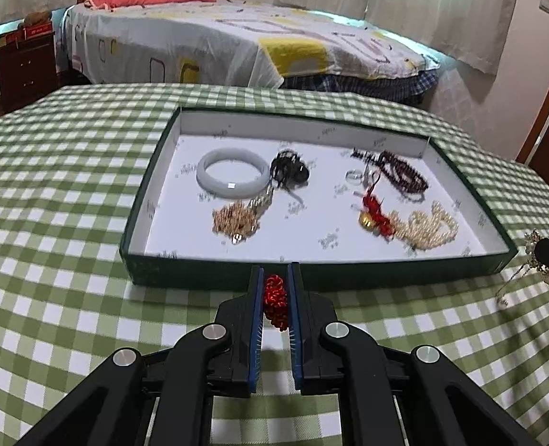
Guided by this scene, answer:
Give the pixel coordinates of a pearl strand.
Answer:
(430, 228)

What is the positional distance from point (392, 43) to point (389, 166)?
135.4 cm

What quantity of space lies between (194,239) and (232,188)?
5.9 cm

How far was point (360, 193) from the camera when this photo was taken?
0.934ft

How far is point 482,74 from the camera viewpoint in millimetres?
1214

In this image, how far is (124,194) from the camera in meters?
0.234

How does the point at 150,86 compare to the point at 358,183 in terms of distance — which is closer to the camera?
the point at 358,183

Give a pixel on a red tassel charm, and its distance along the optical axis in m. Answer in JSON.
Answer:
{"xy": [375, 212], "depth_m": 0.251}

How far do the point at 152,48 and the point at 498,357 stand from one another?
3.296 ft

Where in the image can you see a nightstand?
[27, 66]

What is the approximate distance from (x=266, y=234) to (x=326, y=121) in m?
0.177

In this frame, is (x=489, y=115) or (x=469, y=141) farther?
(x=489, y=115)

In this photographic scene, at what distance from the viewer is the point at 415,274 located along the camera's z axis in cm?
19.5

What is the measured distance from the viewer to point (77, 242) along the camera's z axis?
0.188 meters

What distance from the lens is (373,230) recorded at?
246 mm

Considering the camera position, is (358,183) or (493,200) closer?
(358,183)

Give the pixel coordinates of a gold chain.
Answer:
(235, 220)

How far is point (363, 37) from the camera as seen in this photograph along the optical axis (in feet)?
3.560

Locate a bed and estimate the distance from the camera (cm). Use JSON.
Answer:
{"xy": [249, 45], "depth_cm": 51.3}

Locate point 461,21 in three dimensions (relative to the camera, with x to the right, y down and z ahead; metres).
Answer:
(1.050, -1.095, 1.081)

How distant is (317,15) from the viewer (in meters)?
1.548

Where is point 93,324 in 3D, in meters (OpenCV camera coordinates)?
(-0.112, 0.065, 0.149)

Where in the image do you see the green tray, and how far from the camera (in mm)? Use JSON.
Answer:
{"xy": [311, 276], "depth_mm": 179}
